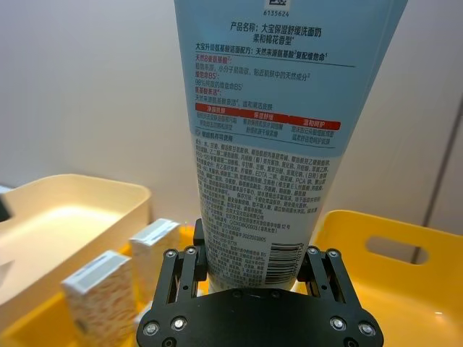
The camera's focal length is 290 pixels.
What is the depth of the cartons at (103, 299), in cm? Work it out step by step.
Real size ~ 7.1 cm
Opposite edges: (67, 303), (135, 296)
Size in pixels = sqrt((135 - 67)**2 + (303 - 296)**2) = 68 px
Depth = focal length * real size / size in pixels = 290 * 7.1 / 68 = 30.3 cm
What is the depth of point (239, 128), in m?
0.10
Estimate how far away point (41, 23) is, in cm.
51.5
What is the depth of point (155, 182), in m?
0.55
